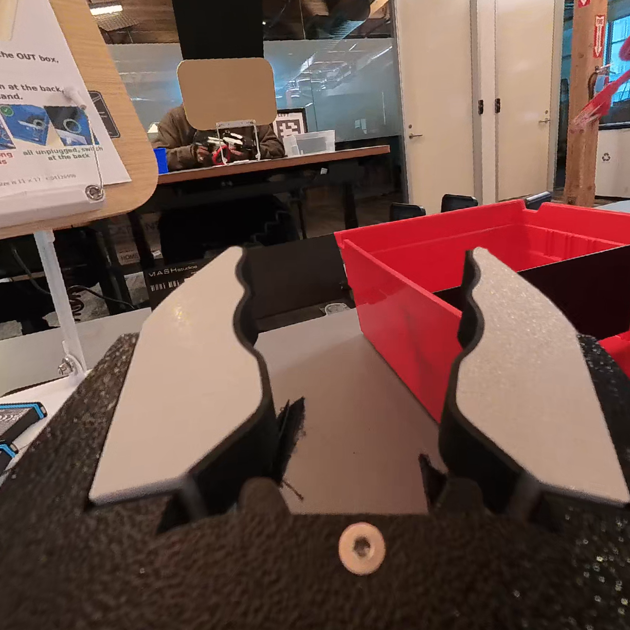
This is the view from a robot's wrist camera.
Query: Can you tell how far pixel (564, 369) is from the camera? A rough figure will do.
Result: Maybe 0.08 m.
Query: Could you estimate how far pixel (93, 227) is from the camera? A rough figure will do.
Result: Pixel (93, 227) sits about 1.51 m away.
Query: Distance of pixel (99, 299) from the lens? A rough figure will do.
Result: I'd estimate 2.07 m.
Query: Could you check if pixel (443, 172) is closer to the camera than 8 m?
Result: Yes
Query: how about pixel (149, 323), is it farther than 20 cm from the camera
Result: No
